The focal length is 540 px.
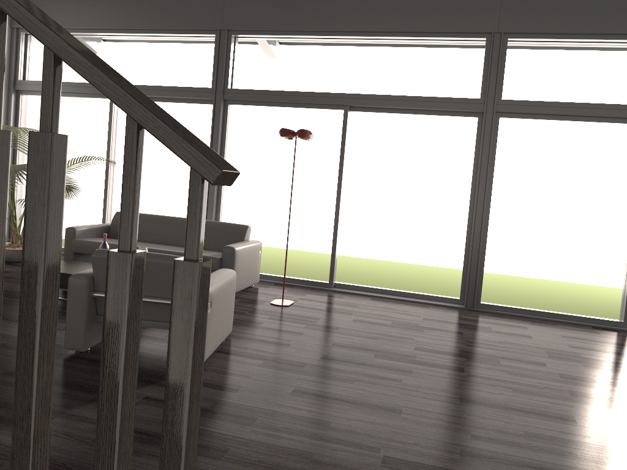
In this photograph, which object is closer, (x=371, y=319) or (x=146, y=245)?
(x=371, y=319)

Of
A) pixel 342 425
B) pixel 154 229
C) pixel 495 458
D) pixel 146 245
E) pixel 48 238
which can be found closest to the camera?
pixel 48 238

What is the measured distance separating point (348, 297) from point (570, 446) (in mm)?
3514

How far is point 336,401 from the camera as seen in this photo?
10.4 feet

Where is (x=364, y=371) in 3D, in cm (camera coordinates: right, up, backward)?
(35, -109, -374)

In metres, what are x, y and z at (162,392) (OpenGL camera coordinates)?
(-0.86, -1.02, -3.10)

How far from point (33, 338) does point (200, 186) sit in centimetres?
38

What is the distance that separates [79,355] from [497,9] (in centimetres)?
529

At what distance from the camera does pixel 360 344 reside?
14.3 ft

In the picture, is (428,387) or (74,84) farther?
(74,84)

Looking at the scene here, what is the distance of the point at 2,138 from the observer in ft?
3.00

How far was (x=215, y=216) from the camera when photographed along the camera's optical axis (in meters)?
6.91

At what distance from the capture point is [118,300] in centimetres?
84

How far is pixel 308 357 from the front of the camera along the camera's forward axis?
3938 millimetres

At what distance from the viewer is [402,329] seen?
497cm

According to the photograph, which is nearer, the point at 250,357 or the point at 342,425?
the point at 342,425

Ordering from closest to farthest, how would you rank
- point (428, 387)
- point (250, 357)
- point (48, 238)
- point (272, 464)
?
point (48, 238), point (272, 464), point (428, 387), point (250, 357)

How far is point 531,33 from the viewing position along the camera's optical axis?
230 inches

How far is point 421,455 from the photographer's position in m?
2.62

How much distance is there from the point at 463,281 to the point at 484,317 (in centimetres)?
58

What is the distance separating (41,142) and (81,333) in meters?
3.04

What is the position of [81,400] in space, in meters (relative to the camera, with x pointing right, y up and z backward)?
(-1.24, -1.00, -2.90)

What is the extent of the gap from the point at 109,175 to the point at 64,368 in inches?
175
